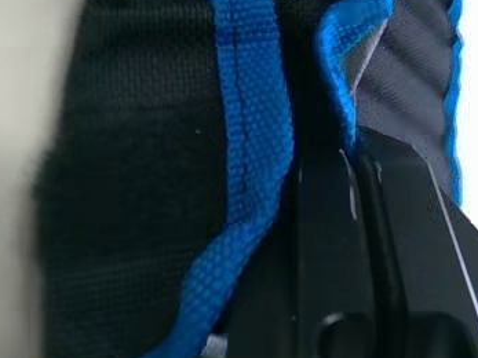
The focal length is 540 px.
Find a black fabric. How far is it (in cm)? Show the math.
Pixel: (139, 137)
Edge pixels: (66, 80), (216, 80)
Size in pixels = 216 - 66 = 150 px
Physical size: about 2.6 cm
Distance = focal length * physical size / size in pixels = 540 * 2.6 / 150 = 9.4 cm
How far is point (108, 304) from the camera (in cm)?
8.1
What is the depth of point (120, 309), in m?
0.081
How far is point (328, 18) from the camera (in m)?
0.099
